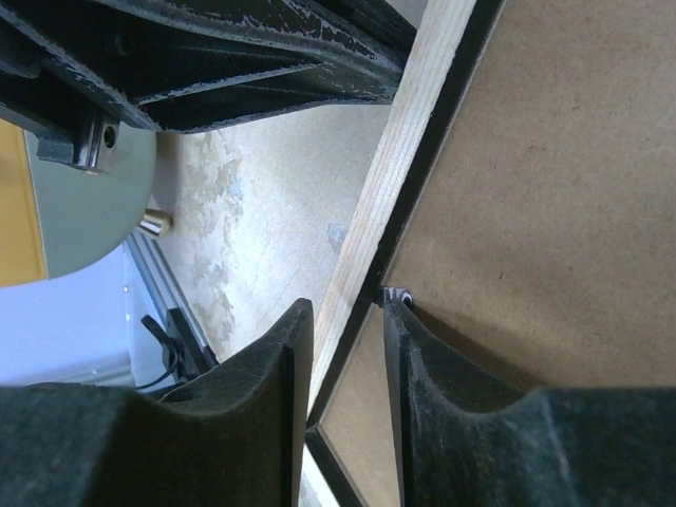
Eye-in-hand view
What's the z-distance of the surface at <288, 297> from the camera? (Unit: inches)
Answer:
9.4 inches
Tell me the distance from the viewpoint to the surface at <5, 223>. (Unit: inches)
Answer:
12.5 inches
For the surface at <663, 58> and the surface at <561, 321>, whose distance to the camera is larger?
Answer:
The surface at <561, 321>
